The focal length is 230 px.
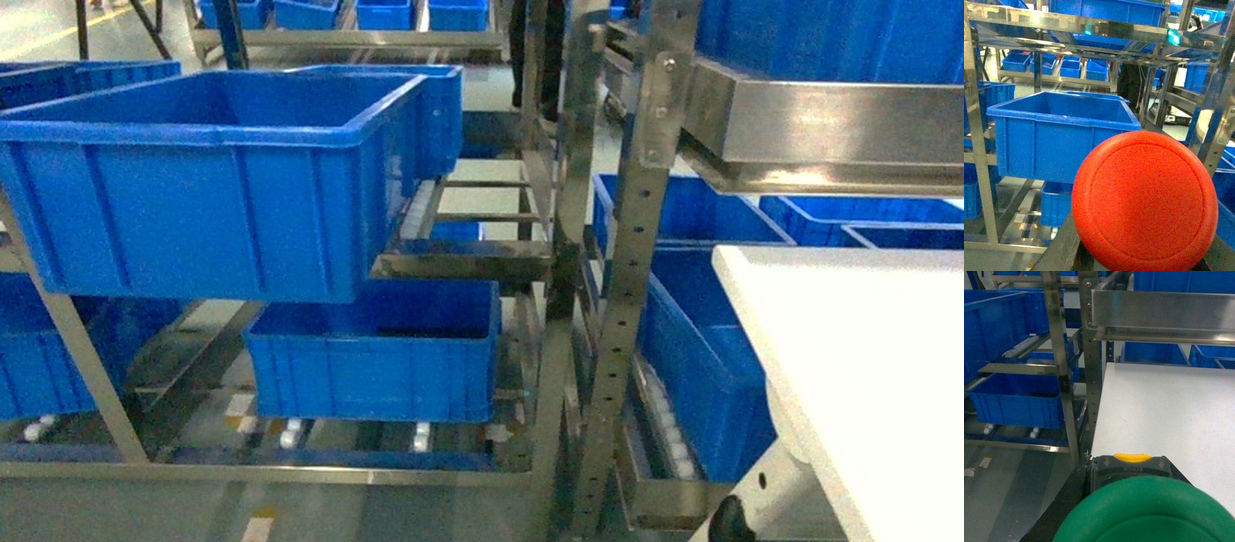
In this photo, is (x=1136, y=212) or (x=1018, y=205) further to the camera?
(x=1018, y=205)

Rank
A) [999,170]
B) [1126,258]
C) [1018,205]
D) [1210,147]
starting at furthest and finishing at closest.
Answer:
[1018,205]
[1210,147]
[999,170]
[1126,258]

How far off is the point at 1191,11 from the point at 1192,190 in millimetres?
1249

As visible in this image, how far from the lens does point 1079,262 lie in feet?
0.211

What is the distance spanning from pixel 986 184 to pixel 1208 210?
83.9 centimetres

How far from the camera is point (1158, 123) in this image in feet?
4.336

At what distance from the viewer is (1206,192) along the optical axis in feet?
0.207

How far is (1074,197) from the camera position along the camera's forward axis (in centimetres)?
6.5

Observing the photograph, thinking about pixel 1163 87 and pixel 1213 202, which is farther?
pixel 1163 87

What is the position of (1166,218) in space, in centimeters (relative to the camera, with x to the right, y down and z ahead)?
(1.9, 2.3, 6.2)

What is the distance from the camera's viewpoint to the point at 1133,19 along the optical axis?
923mm

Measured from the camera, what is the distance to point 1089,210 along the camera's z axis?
62mm

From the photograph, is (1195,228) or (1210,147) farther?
(1210,147)

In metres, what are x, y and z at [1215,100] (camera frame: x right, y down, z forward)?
(0.334, -0.102, 0.652)

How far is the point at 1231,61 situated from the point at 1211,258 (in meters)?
0.728

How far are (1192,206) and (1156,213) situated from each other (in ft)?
0.034

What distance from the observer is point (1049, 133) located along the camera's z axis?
21.04 inches

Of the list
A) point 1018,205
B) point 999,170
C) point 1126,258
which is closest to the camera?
point 1126,258

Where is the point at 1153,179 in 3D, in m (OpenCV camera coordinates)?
(0.015, 0.012, 0.063)

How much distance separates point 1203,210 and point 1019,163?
555 millimetres

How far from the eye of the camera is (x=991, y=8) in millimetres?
544

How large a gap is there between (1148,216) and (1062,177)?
0.531m

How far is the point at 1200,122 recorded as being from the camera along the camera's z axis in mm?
680
